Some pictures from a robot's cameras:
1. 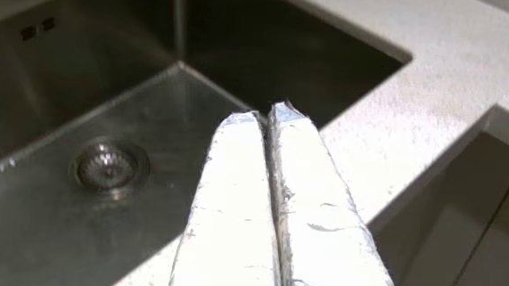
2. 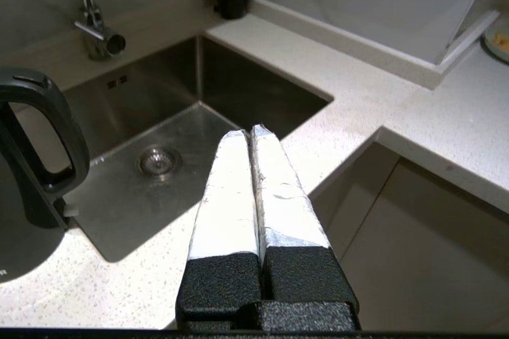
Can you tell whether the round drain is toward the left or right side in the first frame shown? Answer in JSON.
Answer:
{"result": "left"}
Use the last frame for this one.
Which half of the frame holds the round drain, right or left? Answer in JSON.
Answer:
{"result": "left"}
